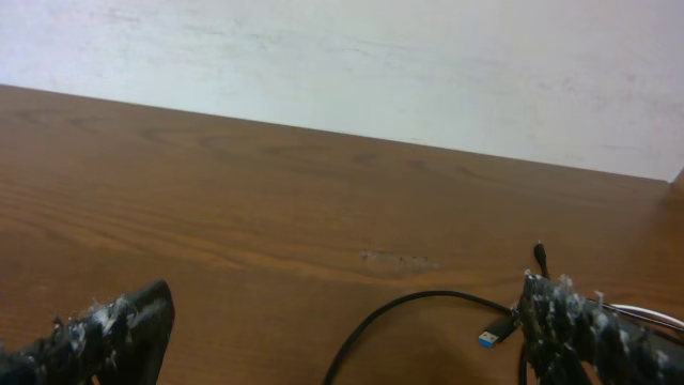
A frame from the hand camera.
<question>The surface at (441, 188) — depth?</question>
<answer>About 49.7 centimeters</answer>
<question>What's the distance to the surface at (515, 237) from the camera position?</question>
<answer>About 41.6 centimeters</answer>
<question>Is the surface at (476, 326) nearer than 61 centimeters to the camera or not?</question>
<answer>Yes</answer>
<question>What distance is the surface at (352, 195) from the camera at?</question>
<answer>About 45.4 centimeters</answer>
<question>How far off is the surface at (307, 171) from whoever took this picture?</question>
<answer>About 49.1 centimeters</answer>
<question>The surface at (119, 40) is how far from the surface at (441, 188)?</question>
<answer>About 56.2 centimeters</answer>
